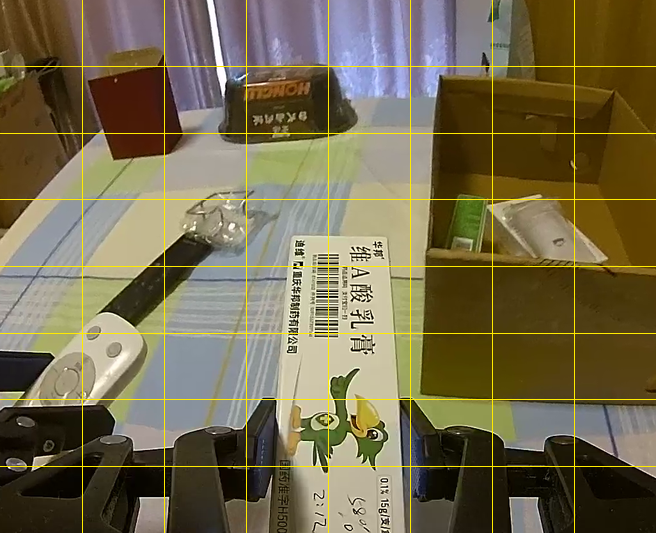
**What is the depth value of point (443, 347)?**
Estimated at 11.7in.

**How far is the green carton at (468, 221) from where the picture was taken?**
15.6in or so.

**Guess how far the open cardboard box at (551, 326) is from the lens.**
About 10.4in from the camera.

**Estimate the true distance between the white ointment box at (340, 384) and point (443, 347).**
Around 7.1in.

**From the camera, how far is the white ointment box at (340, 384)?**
Approximately 5.2in.

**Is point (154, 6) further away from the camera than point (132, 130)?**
Yes.

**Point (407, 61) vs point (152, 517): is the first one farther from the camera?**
Yes.

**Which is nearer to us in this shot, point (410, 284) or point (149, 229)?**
That's point (410, 284).

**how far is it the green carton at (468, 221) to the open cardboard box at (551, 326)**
I'd say 6.0in.

